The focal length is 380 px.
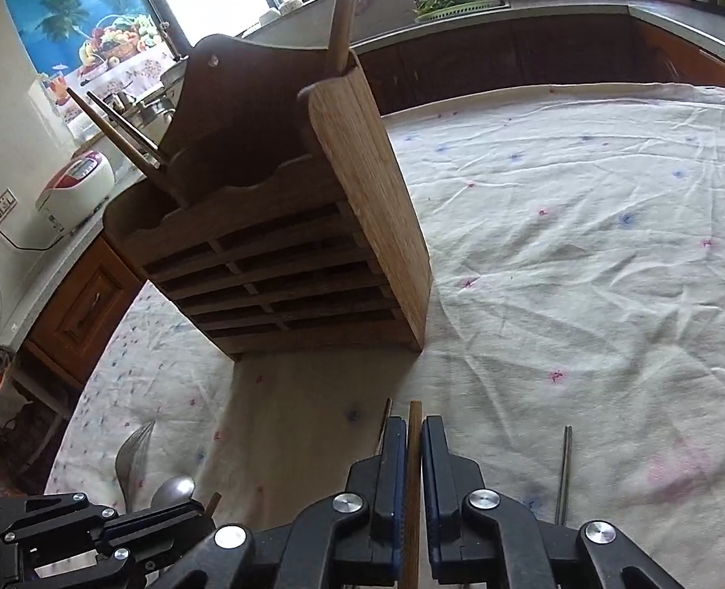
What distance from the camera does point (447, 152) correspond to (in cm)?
33.6

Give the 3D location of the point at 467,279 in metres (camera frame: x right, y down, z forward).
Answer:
(0.061, -0.010, 0.217)

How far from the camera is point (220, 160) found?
0.544ft

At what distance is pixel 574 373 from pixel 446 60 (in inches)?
44.04

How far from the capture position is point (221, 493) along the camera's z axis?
0.183m

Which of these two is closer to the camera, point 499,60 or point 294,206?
point 294,206

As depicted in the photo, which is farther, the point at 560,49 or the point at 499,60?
the point at 499,60

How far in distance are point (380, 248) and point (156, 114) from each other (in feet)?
4.994

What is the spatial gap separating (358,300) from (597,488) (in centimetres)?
13.4

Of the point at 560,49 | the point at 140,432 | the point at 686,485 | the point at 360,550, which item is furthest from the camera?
the point at 560,49

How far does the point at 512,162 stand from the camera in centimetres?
28.6

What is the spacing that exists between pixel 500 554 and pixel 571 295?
0.158 metres

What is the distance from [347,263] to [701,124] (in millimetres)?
374

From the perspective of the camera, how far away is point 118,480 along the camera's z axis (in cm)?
21.1

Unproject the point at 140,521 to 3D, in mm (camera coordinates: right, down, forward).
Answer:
(-103, 96, 125)

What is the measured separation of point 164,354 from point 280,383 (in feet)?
0.495

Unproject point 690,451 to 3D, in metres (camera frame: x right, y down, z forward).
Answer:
(0.131, 0.061, 0.100)

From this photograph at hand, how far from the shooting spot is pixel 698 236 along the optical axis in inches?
6.40

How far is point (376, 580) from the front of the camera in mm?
59

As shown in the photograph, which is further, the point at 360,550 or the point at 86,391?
the point at 86,391

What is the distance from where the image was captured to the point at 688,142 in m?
0.222

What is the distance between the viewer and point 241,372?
0.242 meters

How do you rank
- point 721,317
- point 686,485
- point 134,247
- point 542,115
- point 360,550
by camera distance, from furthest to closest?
point 542,115
point 134,247
point 721,317
point 686,485
point 360,550
